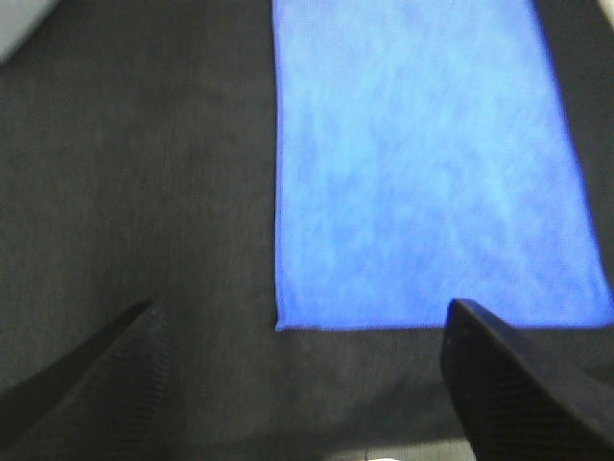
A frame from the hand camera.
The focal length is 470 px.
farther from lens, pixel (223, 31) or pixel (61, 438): Pixel (223, 31).
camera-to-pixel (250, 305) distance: 33 centimeters.
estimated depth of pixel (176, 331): 31 centimeters.
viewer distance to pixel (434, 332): 38 centimeters.
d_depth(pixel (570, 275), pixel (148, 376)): 35 centimeters.
